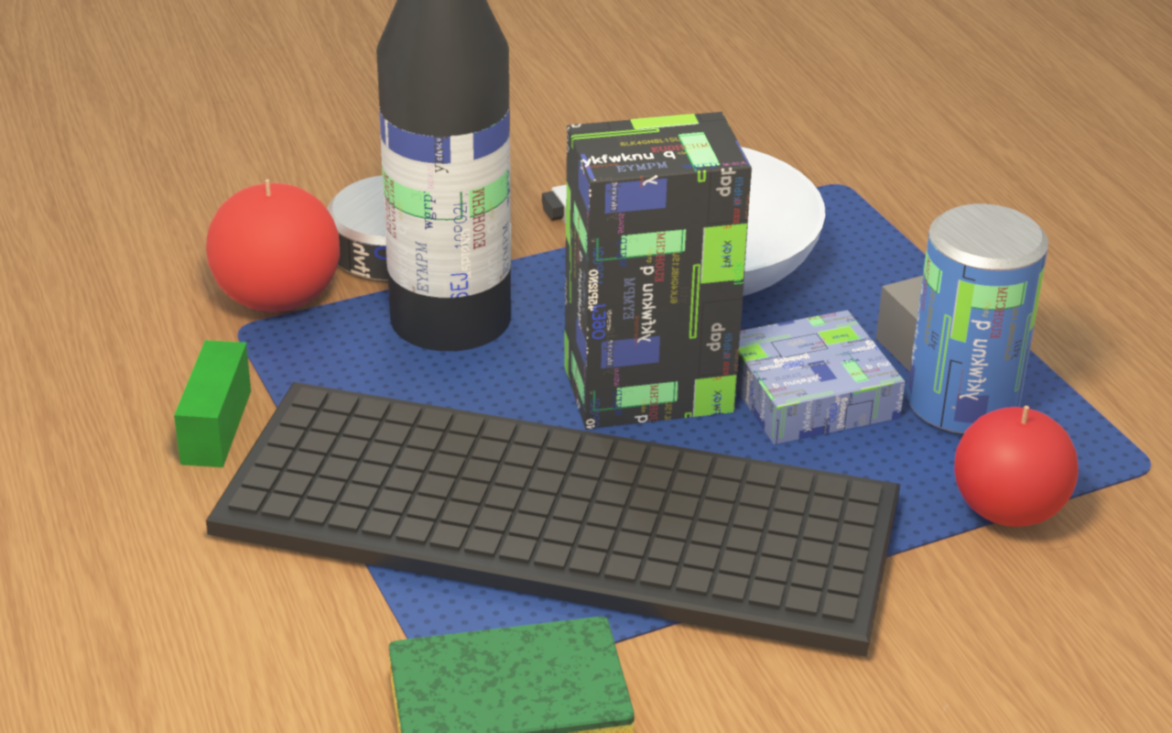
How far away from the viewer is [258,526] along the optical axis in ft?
3.522

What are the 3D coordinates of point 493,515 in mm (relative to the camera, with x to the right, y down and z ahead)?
(-49, 80, 1078)

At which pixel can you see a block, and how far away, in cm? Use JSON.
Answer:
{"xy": [212, 404], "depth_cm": 112.7}

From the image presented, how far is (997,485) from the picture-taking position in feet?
3.508

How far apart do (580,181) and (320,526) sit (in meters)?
0.234

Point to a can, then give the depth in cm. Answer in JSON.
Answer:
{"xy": [975, 314], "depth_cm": 111.6}

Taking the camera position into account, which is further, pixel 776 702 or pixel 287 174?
pixel 287 174

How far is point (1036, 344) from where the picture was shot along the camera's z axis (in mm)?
1249

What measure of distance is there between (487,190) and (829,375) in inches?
8.92

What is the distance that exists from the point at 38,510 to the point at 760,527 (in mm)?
396

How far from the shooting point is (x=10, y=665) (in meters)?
1.007

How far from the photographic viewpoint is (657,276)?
3.657 ft

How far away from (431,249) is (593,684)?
1.069 feet

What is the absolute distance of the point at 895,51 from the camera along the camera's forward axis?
61.73 inches

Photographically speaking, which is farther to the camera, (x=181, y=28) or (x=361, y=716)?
(x=181, y=28)

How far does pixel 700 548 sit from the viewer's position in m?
1.059

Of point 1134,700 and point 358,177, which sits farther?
point 358,177

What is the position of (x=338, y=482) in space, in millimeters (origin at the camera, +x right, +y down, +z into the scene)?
(-136, 63, 1099)

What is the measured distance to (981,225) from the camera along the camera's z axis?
112.5cm
